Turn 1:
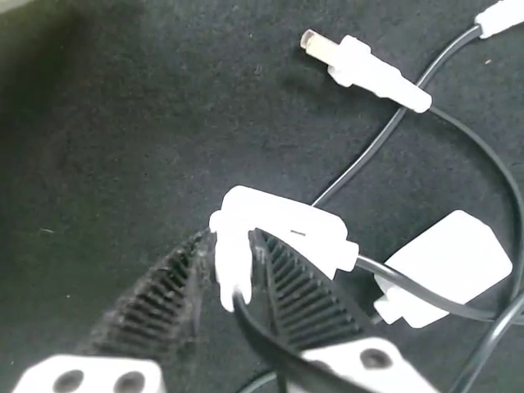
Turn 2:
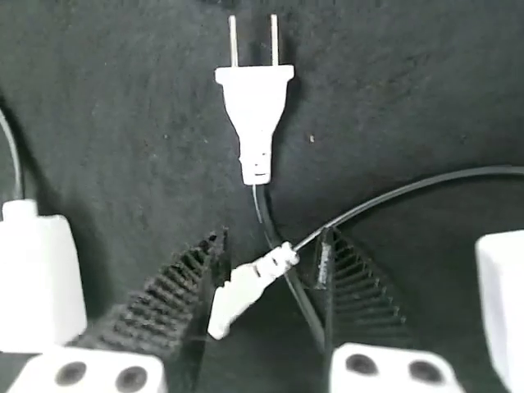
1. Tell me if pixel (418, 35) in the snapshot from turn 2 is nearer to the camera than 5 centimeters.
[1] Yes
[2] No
2
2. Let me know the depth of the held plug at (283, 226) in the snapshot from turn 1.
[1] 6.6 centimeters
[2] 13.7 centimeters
2
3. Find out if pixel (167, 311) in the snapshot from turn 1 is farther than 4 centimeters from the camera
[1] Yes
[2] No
1
